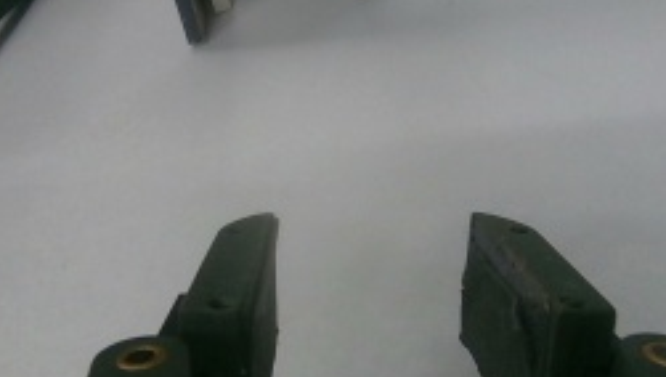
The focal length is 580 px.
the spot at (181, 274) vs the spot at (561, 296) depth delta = 9.6 cm.
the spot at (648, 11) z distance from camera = 16.6 cm.
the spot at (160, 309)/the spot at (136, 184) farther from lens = The spot at (136, 184).
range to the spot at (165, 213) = 18.3 cm.
